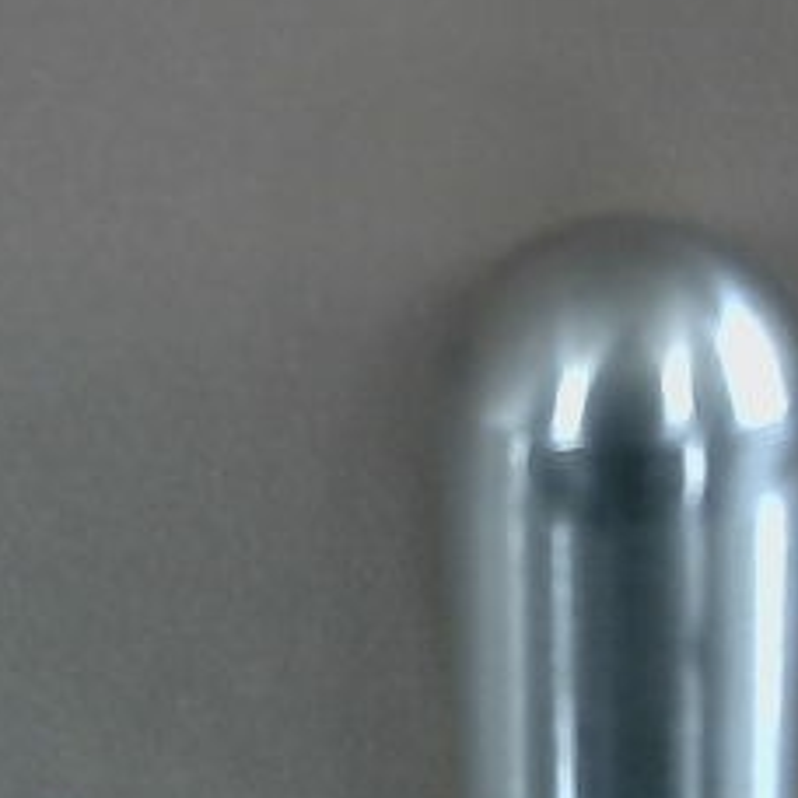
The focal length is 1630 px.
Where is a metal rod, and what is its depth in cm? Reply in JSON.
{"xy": [631, 421], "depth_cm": 11.2}
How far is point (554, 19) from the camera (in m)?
0.10
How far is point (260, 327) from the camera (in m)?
0.12
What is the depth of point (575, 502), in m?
0.11
